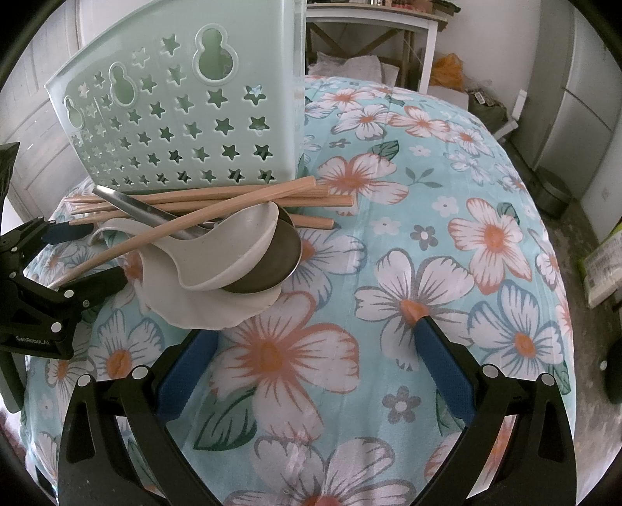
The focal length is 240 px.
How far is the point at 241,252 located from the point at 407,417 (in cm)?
9.3

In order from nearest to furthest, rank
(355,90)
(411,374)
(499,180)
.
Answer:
(411,374)
(499,180)
(355,90)

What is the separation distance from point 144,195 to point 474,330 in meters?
0.21

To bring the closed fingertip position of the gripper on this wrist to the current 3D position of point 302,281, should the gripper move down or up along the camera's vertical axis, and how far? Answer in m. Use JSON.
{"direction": "up", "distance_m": 0.025}

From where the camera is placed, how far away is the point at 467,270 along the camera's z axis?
0.372 ft

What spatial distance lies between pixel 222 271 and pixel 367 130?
0.18 meters

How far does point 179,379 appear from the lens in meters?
0.07

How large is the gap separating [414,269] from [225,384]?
0.10 metres

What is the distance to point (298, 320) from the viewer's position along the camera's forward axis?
0.339 feet

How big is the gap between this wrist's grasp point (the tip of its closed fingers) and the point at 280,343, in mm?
36

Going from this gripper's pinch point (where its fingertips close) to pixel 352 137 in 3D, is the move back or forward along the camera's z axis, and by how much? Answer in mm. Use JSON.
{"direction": "forward", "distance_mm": 59}

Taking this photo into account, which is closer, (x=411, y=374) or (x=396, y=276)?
(x=411, y=374)

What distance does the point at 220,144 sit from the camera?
0.357 feet

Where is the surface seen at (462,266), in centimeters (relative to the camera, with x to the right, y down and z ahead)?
(7.9, 0.5, 11.5)

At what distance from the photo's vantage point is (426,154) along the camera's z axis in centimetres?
16.9

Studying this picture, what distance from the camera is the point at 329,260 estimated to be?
0.12m

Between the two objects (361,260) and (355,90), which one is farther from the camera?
(355,90)

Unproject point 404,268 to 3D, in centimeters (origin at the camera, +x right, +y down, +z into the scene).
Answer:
(4.4, 0.6, 11.7)

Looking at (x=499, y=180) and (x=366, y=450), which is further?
(x=499, y=180)

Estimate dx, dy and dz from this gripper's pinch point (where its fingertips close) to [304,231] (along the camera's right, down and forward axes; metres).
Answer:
(-0.008, -0.051, 0.005)

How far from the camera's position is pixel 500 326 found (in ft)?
0.31

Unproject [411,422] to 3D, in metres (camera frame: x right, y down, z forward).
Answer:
(0.038, 0.066, 0.076)

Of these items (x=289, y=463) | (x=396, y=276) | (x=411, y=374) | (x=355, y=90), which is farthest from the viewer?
(x=355, y=90)

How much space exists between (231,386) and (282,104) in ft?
0.40

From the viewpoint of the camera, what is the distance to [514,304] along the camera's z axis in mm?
99

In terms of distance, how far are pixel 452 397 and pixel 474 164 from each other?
19.0cm

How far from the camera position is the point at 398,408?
0.262ft
